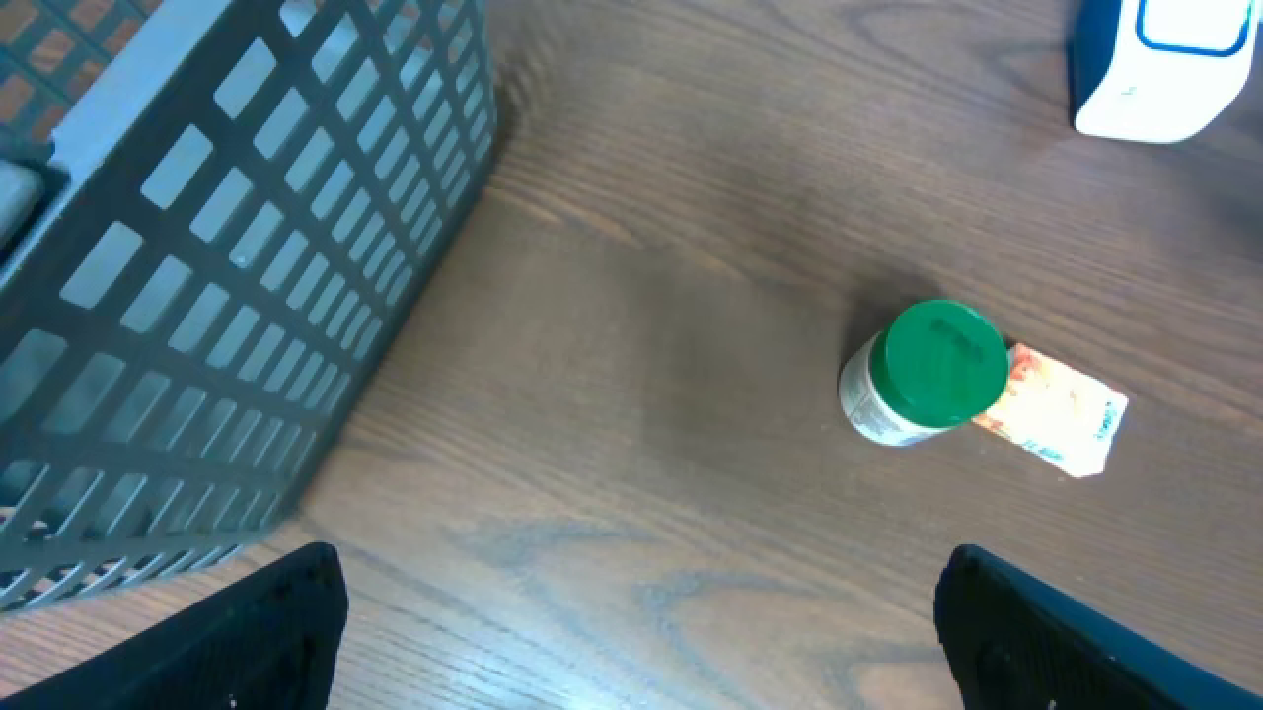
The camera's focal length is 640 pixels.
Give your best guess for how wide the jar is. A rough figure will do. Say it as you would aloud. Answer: six centimetres
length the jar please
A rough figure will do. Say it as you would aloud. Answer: nine centimetres
